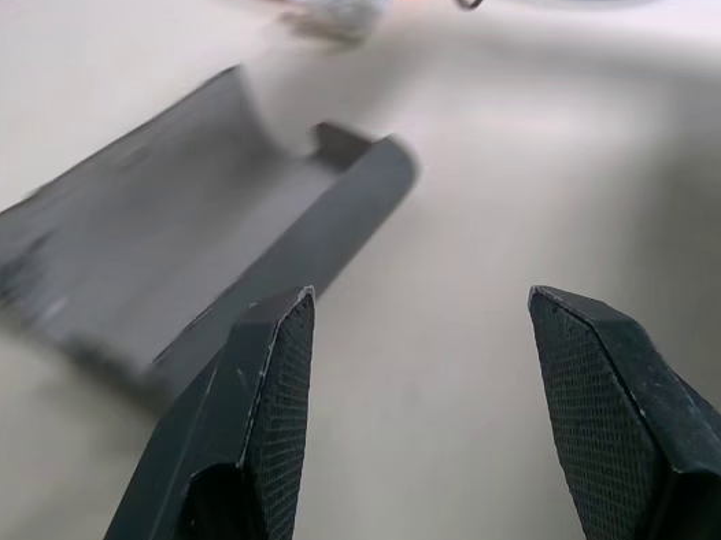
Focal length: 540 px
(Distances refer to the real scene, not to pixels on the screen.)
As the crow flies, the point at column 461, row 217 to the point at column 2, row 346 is 18.8 centimeters.
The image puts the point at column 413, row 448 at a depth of 16.6 centimeters.
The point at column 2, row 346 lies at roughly 20.2 centimeters from the camera.
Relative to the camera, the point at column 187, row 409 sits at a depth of 6.8 centimeters.
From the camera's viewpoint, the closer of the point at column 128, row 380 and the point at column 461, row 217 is the point at column 128, row 380.
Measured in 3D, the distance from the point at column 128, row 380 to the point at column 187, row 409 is 12.6 centimeters.
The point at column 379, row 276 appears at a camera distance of 21.8 centimeters.
